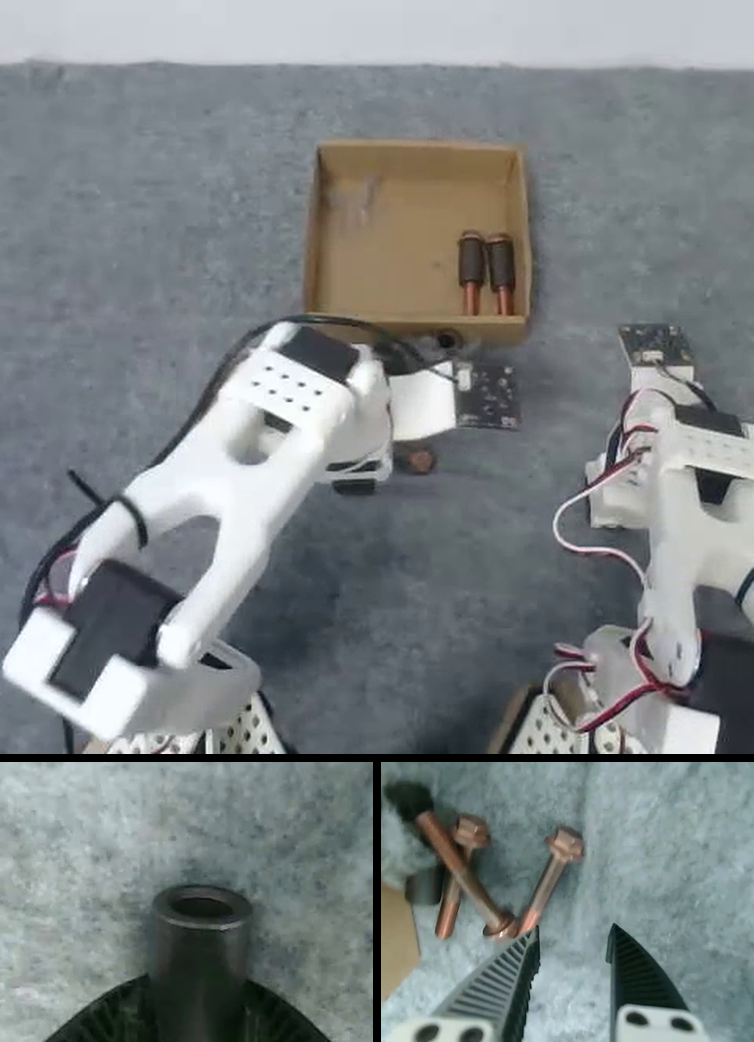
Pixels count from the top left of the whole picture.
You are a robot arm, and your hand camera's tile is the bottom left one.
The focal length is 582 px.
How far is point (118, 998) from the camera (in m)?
0.11
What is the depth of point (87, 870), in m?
0.11
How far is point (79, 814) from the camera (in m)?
0.11
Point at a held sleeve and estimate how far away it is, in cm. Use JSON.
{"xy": [201, 935], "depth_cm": 9.9}
